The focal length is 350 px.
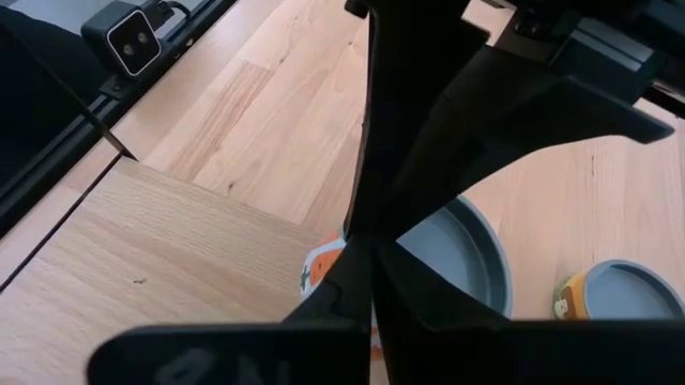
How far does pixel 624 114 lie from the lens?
0.219 feet

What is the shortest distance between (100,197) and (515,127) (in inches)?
9.28

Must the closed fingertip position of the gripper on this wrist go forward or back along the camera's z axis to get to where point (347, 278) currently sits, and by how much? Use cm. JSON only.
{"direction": "back", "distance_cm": 3.6}

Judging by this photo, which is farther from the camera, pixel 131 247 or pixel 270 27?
pixel 270 27

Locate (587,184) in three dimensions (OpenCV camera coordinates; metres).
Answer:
(0.210, -0.005, 0.292)

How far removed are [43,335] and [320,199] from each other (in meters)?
0.181

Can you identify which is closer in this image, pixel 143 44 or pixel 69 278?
pixel 69 278

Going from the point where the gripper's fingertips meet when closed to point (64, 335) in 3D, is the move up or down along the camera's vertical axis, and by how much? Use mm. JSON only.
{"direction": "down", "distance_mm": 56}

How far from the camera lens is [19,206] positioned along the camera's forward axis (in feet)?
0.846

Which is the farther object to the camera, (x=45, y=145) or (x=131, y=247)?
(x=45, y=145)

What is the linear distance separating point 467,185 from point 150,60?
326 millimetres

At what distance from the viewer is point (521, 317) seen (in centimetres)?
23.8

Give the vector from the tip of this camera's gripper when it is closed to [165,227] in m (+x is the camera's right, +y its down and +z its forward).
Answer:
(-0.116, 0.004, 0.100)

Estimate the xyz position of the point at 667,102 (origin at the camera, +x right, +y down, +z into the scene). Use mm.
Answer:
(108, -29, 114)

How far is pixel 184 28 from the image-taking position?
0.354 m

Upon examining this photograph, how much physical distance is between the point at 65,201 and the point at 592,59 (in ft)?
1.060

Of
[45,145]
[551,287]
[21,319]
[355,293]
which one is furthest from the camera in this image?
[45,145]

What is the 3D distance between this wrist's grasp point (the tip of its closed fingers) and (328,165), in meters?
0.185

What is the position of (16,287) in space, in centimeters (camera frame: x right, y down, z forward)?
(-17.7, 5.3, 18.8)

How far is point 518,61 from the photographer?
0.272 feet

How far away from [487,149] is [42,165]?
331mm

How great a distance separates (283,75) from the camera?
33.5 cm

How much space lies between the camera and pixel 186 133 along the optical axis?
298 millimetres

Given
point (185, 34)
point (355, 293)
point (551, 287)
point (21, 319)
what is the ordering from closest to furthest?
point (355, 293)
point (21, 319)
point (551, 287)
point (185, 34)

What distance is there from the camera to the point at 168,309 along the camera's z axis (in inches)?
7.36

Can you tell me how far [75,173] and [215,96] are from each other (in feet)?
0.423

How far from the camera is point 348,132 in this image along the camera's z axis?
30.6cm
